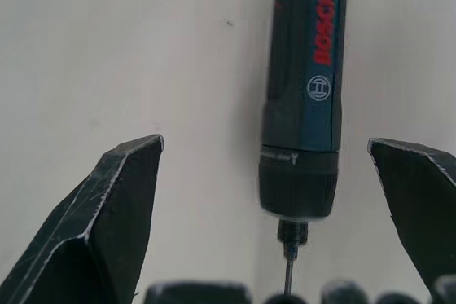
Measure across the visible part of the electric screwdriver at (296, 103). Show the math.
Physical size ≈ 3.4 cm
Endpoints: (266, 101), (341, 106)
Size in pixels = √((341 − 266)² + (106 − 101)²) = 75 px
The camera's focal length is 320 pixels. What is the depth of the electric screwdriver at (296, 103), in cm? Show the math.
Depth = focal length × physical size / size in pixels = 320 × 3.4 / 75 = 14.5 cm
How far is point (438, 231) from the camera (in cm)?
7.2
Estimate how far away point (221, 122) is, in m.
0.171
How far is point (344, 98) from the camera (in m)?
0.163
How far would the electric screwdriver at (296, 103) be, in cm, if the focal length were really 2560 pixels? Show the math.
Depth = focal length × physical size / size in pixels = 2560 × 3.4 / 75 = 116.1 cm
